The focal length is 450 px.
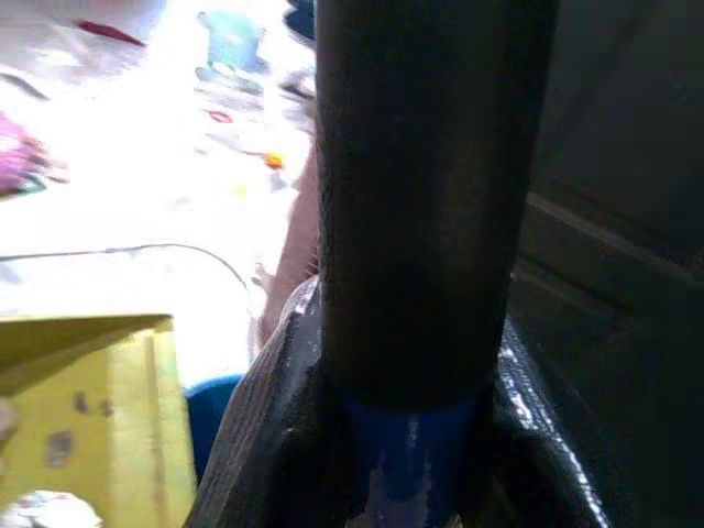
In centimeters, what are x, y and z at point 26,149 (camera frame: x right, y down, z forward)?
(-81.7, -27.9, 112.6)

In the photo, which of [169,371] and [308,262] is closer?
[169,371]

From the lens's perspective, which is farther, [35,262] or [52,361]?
[35,262]

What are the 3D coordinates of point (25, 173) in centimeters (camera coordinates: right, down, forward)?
(-81.7, -21.7, 112.2)

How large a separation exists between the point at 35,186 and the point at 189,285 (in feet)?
1.67

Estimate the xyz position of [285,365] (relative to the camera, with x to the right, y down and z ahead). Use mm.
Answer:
(-9, 15, 62)

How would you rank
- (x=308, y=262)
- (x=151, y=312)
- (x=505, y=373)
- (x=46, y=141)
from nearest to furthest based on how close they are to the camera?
1. (x=505, y=373)
2. (x=151, y=312)
3. (x=308, y=262)
4. (x=46, y=141)

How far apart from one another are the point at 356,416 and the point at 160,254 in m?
1.17

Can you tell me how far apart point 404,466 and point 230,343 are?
3.240 feet

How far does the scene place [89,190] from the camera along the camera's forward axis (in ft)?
3.99

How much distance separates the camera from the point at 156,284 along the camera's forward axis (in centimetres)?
105.2

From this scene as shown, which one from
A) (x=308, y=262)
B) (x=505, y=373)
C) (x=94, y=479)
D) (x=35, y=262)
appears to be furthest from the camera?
(x=35, y=262)

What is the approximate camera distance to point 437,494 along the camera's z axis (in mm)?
66

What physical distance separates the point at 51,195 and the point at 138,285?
0.39 m

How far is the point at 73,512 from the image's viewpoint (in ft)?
1.29

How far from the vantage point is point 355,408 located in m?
0.06

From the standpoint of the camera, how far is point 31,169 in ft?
3.74

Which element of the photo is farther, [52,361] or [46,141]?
[46,141]

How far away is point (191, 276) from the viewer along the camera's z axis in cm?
110.2

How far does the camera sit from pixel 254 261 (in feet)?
3.96

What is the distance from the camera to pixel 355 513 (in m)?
0.07

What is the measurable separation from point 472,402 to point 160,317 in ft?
1.75

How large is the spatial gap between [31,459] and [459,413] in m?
0.52
